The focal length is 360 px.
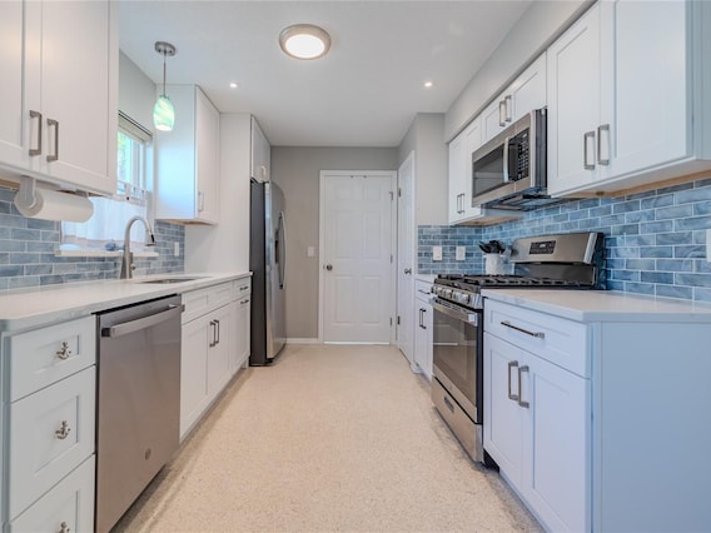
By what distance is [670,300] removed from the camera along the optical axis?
1.37 meters

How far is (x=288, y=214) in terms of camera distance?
14.8 ft

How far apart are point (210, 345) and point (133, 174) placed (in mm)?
1527

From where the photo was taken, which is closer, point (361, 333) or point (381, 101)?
point (381, 101)

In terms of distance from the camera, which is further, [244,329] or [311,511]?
[244,329]

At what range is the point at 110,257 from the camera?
2.28 m

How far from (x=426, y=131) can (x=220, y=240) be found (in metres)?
2.25

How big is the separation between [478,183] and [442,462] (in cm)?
184

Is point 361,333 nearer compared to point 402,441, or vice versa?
point 402,441

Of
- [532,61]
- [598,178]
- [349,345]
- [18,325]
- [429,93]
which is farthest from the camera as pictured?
[349,345]

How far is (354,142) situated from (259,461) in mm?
3558

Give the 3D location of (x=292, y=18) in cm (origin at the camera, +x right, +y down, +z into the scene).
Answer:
(-37, -145, 210)

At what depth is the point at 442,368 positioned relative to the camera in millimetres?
2366

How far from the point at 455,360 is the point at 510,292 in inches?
25.6

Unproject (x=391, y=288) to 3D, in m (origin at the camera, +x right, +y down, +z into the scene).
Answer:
(0.44, 0.27, 4.49)

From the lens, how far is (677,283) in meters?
1.44

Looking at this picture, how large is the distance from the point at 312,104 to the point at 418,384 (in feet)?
8.73

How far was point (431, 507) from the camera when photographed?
1548mm

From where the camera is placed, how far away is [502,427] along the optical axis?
64.1 inches

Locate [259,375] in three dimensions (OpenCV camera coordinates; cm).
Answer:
(-87, 99, 325)

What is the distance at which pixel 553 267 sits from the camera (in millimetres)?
2163

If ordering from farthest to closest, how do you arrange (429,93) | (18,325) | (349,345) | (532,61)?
(349,345)
(429,93)
(532,61)
(18,325)

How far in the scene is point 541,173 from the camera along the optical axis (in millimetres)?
1912
